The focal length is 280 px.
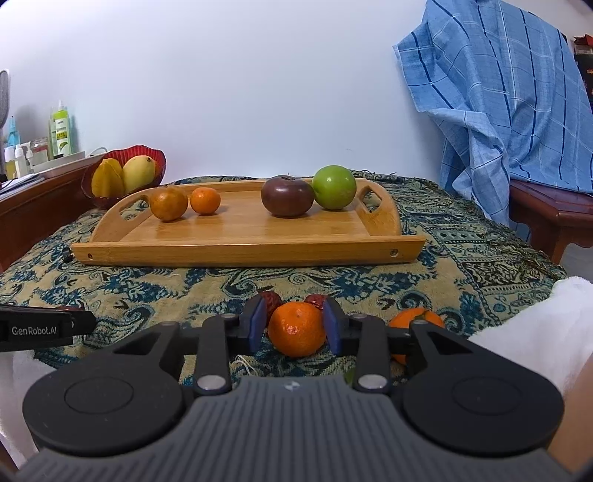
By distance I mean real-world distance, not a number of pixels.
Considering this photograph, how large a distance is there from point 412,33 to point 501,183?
467 millimetres

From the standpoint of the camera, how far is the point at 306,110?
69.2 centimetres

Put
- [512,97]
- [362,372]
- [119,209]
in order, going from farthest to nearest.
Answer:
[512,97] > [119,209] > [362,372]

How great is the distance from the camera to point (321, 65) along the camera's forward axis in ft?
2.102

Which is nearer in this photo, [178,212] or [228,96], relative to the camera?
[178,212]

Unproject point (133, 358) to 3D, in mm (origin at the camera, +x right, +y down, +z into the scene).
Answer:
(-43, 33, 60)

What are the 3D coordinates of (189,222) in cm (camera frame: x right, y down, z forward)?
(-13.5, -1.8, 34.2)

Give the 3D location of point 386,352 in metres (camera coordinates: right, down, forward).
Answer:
(0.026, 0.033, 0.071)

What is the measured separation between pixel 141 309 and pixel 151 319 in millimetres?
18

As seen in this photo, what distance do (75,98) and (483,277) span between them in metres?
1.143

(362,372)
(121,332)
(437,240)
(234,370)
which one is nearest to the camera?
(362,372)

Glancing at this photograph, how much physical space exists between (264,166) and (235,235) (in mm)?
491

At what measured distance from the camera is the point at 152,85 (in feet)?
2.128

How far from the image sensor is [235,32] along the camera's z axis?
1.965 feet

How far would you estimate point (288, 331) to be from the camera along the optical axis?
6.06 inches

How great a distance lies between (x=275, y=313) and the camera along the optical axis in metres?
0.161

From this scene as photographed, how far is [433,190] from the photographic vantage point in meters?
0.525

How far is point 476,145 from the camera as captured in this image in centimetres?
48.0

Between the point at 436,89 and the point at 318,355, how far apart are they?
2.411ft

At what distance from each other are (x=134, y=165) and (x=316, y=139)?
18.50 inches

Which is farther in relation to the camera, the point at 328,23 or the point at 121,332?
the point at 328,23

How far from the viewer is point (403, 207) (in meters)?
0.391

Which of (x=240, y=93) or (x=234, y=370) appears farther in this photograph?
(x=240, y=93)
